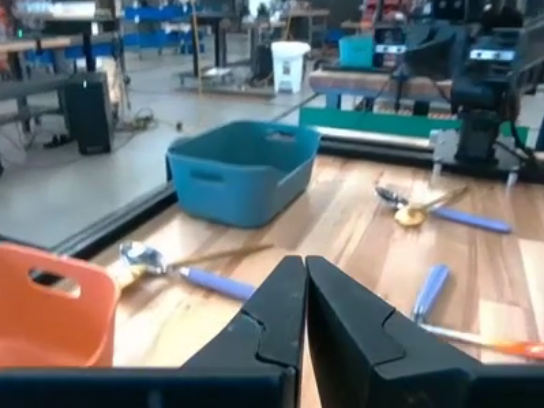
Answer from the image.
(1) camera to the surface at 442,104 distance pls
Report lengths in meters.
Solution: 1.62 meters
(2) camera to the surface at 176,219 distance pls
Report lengths in meters.
Solution: 0.54 meters
(3) camera to the surface at 81,198 distance pls
Report lengths in meters.
Solution: 2.76 meters
(4) camera to the surface at 360,279 distance pls
Report lengths in meters.
Solution: 0.43 meters
(5) camera to the surface at 22,104 distance pls
Report lengths in meters.
Solution: 3.66 meters
(6) camera to the surface at 267,228 distance pls
Report lengths in meters.
Solution: 0.52 meters
(7) Please report the distance between the lens and the surface at 78,227. Report lengths in meters.
Solution: 2.40 meters
(8) Between the surface at 267,228 and the surface at 78,227, what's the distance? Report lengths in meters.
Solution: 2.16 meters
